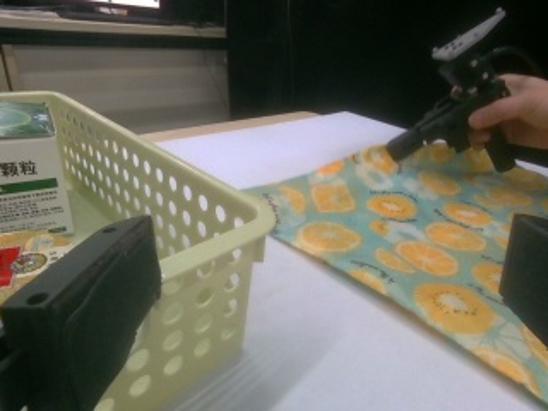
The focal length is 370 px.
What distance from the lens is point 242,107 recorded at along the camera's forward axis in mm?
1535

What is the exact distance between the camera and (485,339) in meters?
0.211

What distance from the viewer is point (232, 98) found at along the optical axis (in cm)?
150.3

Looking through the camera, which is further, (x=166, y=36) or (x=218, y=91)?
(x=218, y=91)

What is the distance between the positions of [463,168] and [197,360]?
41.5 centimetres

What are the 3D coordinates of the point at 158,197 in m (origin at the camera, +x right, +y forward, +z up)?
(-0.072, 0.236, 0.005)

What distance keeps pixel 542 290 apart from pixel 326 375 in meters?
0.132

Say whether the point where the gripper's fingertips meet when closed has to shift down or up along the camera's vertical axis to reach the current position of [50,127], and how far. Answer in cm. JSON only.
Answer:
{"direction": "up", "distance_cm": 6.0}

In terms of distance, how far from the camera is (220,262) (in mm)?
154

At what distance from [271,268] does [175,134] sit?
1.226 feet

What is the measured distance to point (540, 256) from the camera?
78 millimetres

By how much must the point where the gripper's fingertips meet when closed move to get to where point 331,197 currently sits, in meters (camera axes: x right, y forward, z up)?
(0.039, 0.240, 0.014)

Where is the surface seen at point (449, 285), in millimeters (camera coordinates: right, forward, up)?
(123, 253, -56)

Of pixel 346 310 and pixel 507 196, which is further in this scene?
pixel 507 196

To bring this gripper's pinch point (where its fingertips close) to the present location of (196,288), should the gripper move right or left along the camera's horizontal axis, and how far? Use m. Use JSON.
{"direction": "left", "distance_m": 0.047}

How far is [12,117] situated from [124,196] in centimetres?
9.3

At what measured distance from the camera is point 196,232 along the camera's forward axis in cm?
20.9

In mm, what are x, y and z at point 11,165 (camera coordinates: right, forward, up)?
(-165, 239, 25)

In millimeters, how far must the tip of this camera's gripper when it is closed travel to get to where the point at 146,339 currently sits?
84

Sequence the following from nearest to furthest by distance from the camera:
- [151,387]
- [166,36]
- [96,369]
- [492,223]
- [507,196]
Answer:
1. [96,369]
2. [151,387]
3. [492,223]
4. [507,196]
5. [166,36]

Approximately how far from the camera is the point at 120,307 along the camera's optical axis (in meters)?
0.074

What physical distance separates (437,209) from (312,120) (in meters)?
0.336

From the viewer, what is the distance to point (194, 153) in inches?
17.71

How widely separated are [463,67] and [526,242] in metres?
0.363

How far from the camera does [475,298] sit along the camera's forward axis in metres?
0.243

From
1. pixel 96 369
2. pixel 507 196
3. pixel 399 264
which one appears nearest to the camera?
pixel 96 369

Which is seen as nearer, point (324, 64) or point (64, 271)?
point (64, 271)
